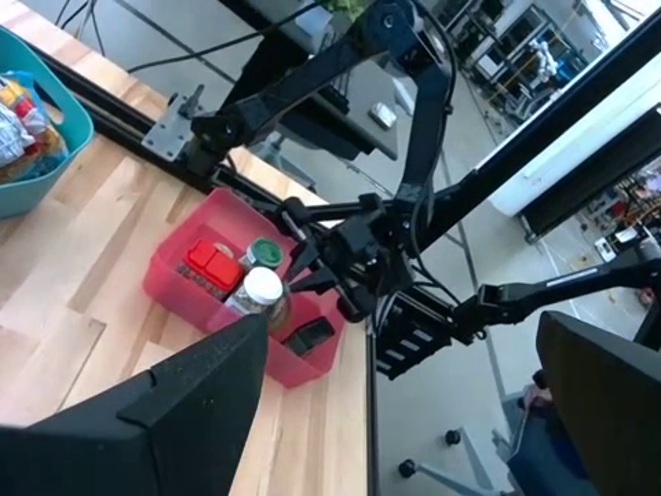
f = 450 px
Which is further into the scene, the spot at pixel <6, 294> or the spot at pixel <550, 53>? -> the spot at pixel <550, 53>
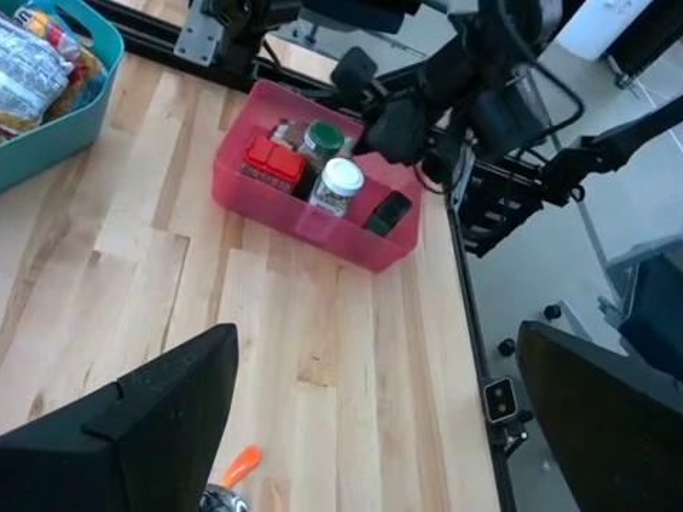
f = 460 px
Which is further into the scene, the spot at pixel <592, 199> or the spot at pixel <232, 434>? -> the spot at pixel <592, 199>
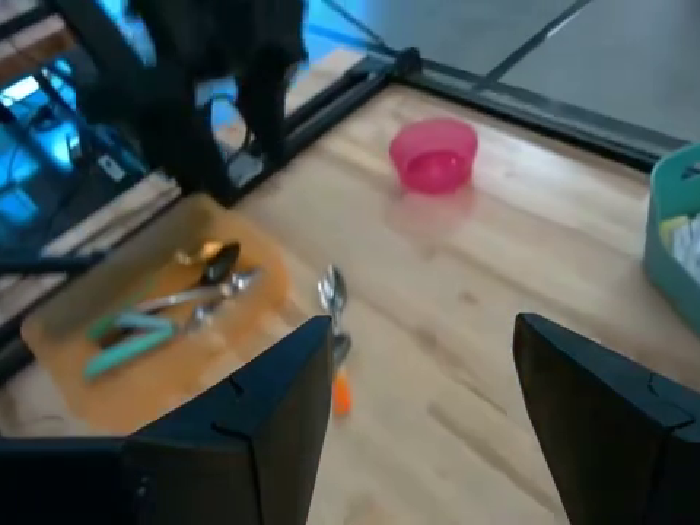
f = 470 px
Which is further into the scene, the spot at pixel <500, 50> or the spot at pixel <250, 209>? -> the spot at pixel <500, 50>
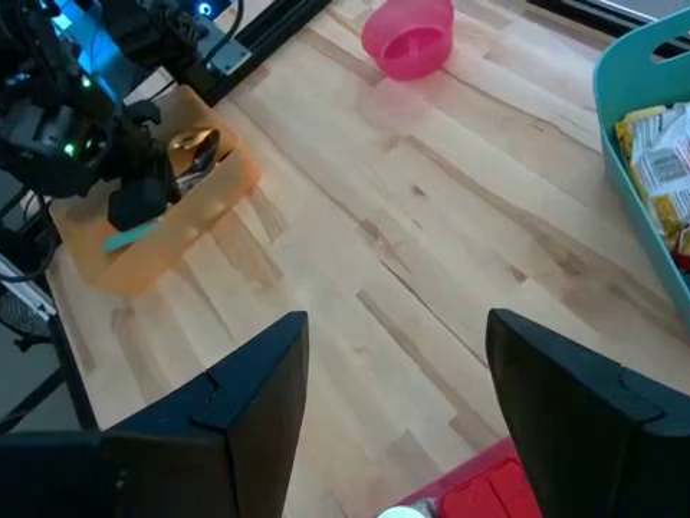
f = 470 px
Which is further into the scene, the spot at pixel <450, 386> or the spot at pixel <74, 409>? -> the spot at pixel <74, 409>
